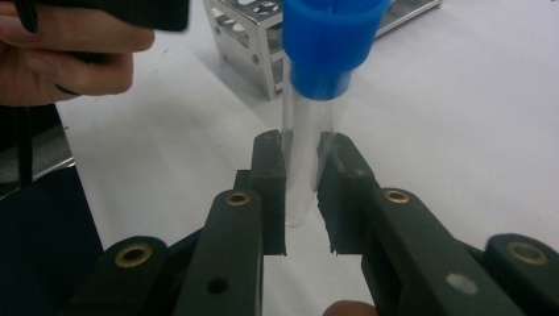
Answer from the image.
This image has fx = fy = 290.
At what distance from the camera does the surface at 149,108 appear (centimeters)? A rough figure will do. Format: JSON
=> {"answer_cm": 28}
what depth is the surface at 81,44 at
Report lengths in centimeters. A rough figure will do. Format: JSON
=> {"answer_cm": 15}
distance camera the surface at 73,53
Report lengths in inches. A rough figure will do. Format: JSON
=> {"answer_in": 7}
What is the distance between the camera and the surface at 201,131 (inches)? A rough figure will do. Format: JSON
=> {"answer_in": 10}
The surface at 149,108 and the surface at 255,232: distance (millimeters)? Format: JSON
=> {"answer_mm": 256}
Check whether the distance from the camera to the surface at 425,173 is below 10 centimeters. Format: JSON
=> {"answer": false}
